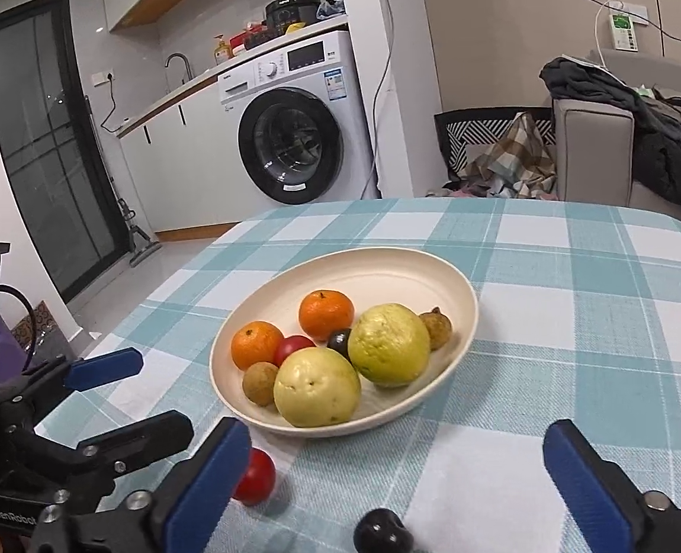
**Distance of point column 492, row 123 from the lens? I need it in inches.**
Its depth is about 66.6 in.

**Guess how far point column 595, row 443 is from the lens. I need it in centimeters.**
Close to 14.9 cm.

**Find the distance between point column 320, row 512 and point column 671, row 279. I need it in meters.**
They're about 0.362 m apart.

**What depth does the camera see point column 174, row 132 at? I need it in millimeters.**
Roughly 2107 mm from the viewpoint.

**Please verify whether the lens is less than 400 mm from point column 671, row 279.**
Yes.

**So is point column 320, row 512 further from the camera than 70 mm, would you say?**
Yes.

